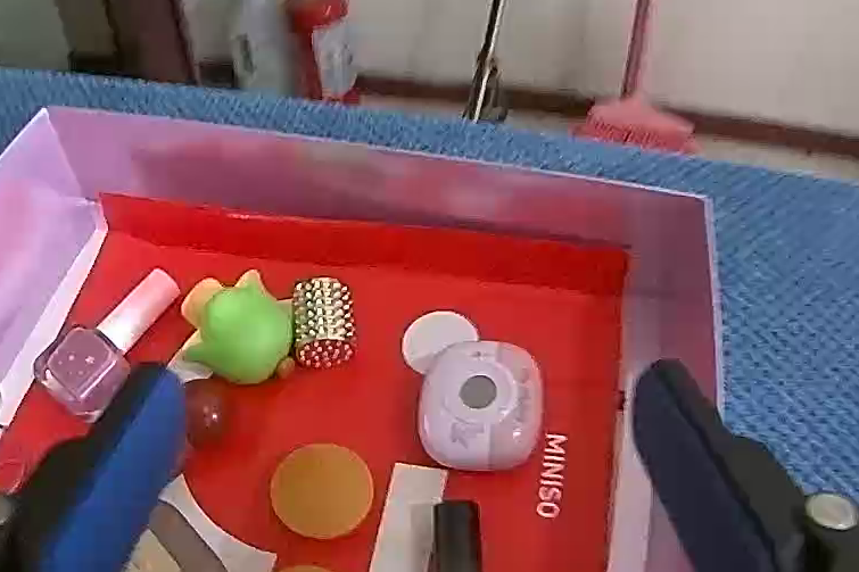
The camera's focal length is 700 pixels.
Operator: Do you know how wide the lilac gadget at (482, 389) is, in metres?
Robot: Probably around 0.046 metres.
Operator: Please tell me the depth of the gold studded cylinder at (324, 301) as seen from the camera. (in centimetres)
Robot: Around 28.3 centimetres.
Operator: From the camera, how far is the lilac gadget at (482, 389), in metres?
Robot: 0.249 metres from the camera.
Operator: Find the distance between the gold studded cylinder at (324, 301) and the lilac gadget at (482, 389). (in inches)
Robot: About 3.0 inches.
